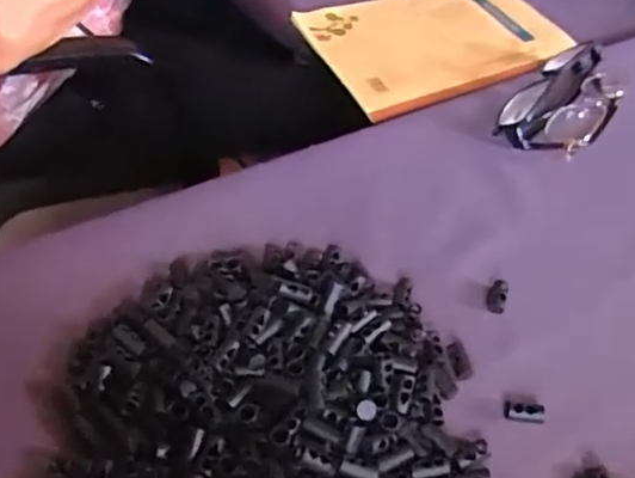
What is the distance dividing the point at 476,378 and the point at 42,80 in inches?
21.10

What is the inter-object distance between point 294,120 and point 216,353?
0.391 metres

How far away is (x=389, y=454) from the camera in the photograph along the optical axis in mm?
320

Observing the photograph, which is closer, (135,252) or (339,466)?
(339,466)

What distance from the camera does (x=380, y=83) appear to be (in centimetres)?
53.0

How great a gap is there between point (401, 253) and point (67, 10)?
36.5 centimetres

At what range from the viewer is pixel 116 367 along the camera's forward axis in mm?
330

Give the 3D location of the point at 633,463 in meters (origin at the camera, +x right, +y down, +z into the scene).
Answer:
(0.151, 0.106, 0.332)

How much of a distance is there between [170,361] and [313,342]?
0.070 m

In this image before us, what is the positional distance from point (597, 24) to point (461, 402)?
1.498 ft

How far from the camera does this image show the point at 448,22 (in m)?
0.581

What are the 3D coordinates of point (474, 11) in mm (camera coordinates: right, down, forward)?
(142, -206, 602)

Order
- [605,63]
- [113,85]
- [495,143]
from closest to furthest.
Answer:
[495,143] < [605,63] < [113,85]

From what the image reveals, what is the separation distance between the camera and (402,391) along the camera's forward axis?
33.2 centimetres

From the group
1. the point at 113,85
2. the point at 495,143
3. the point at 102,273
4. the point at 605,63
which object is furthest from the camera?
the point at 113,85

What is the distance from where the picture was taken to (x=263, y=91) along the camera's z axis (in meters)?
0.693

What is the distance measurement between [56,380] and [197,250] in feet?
0.341

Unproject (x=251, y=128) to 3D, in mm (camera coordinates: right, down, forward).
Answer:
(-68, -114, 693)

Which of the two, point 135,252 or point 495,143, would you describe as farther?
point 495,143

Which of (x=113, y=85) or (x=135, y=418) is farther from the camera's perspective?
(x=113, y=85)

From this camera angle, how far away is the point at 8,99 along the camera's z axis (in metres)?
0.681

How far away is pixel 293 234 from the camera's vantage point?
1.324ft

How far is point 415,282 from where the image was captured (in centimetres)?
39.0
